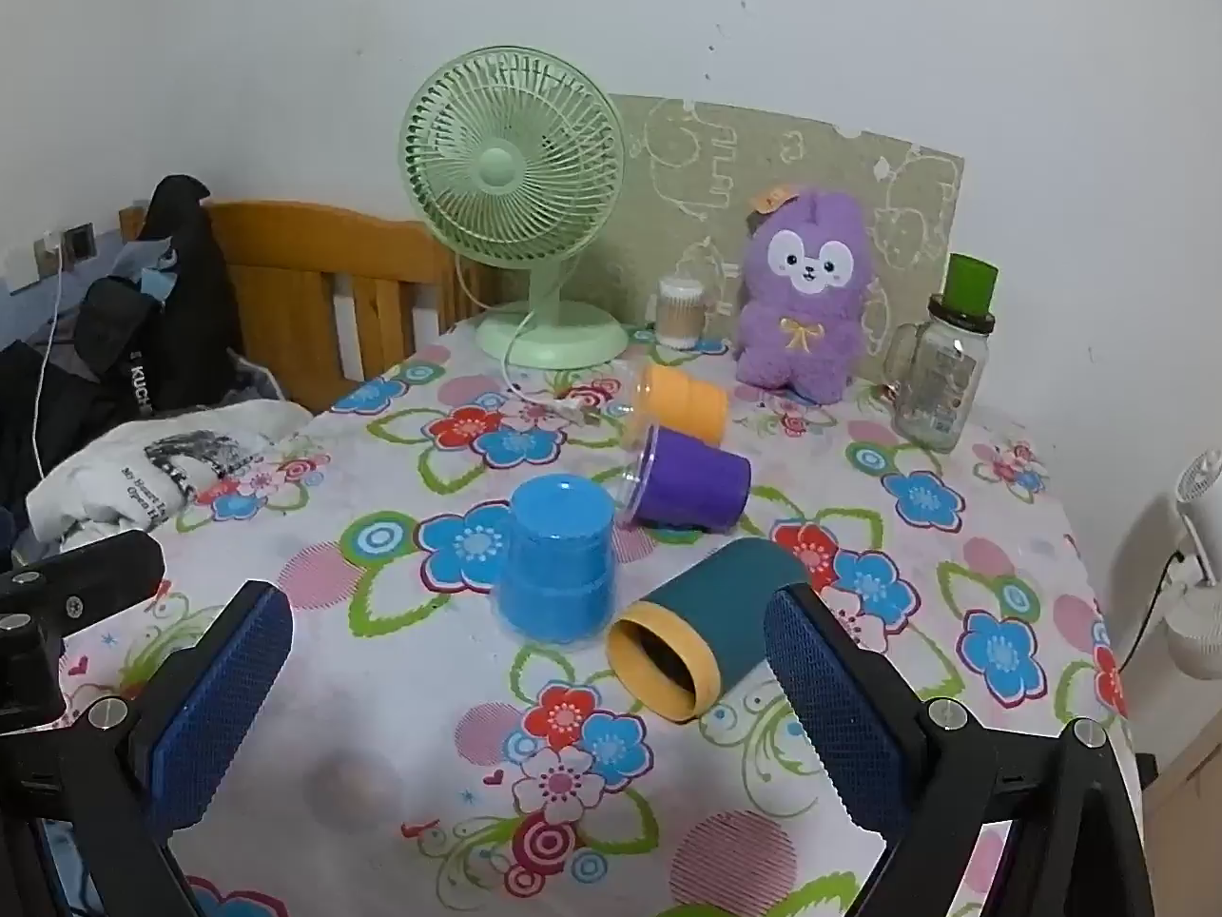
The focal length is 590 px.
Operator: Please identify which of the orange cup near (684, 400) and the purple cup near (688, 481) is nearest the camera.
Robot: The purple cup
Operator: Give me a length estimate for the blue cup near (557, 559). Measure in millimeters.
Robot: Approx. 91 mm
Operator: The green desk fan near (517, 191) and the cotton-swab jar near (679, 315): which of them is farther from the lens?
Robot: The cotton-swab jar
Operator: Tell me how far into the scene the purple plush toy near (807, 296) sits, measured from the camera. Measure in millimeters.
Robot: Approx. 519 mm
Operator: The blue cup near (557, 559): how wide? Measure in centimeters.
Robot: Approx. 5.8 cm
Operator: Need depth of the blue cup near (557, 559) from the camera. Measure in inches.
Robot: Approx. 11.0 in
